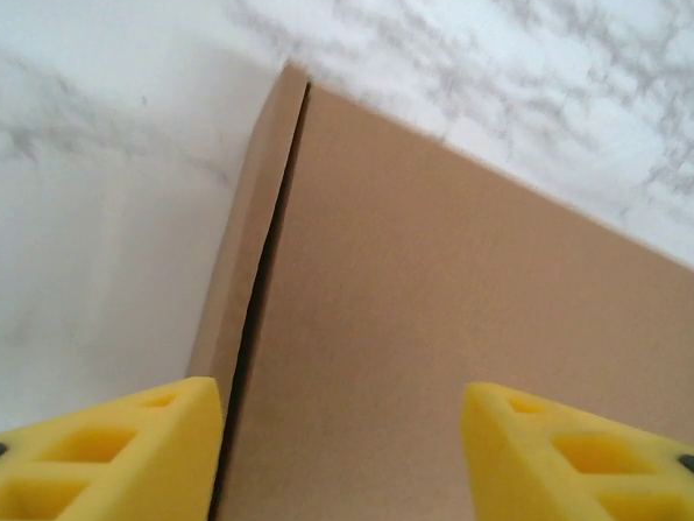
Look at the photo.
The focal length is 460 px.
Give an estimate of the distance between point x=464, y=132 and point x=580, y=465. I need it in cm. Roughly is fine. approx. 22 centimetres
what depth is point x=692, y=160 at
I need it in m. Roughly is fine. approx. 0.39 metres
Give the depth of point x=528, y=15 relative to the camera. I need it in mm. approx. 316 millimetres
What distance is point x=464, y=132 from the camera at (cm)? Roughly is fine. approx. 26 centimetres
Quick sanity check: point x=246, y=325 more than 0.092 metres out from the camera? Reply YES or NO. YES
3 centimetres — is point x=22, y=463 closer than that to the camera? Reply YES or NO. NO
